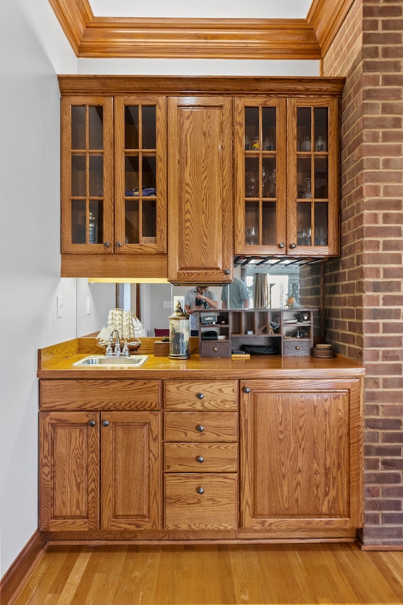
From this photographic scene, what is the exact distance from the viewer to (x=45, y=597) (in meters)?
1.68

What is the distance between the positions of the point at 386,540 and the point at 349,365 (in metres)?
0.87

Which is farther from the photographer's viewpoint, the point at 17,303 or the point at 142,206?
the point at 142,206

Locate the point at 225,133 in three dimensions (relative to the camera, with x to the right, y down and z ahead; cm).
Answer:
(14, -96, 231)

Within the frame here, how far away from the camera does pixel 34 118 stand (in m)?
1.96

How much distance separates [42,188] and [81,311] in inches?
32.6

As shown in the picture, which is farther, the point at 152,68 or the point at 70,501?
the point at 152,68

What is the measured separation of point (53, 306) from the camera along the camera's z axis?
2.20 meters

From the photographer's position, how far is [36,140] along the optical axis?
1.98 metres

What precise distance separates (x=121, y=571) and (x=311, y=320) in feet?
5.30

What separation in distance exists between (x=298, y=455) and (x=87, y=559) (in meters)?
1.12

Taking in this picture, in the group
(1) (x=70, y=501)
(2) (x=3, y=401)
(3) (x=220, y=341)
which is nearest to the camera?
(2) (x=3, y=401)

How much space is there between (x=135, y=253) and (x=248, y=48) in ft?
5.08

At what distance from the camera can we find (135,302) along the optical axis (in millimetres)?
2541

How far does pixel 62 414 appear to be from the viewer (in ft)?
6.59

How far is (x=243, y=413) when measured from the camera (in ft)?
6.62

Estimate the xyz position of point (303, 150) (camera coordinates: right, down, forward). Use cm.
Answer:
(59, -87, 234)

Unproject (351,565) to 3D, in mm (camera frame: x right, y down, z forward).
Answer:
(695, 1215, 1892)

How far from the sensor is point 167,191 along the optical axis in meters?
2.31

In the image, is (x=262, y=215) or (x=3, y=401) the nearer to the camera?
(x=3, y=401)

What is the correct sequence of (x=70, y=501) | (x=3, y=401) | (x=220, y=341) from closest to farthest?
1. (x=3, y=401)
2. (x=70, y=501)
3. (x=220, y=341)

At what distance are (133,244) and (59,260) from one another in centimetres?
42

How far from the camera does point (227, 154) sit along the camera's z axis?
7.59 feet
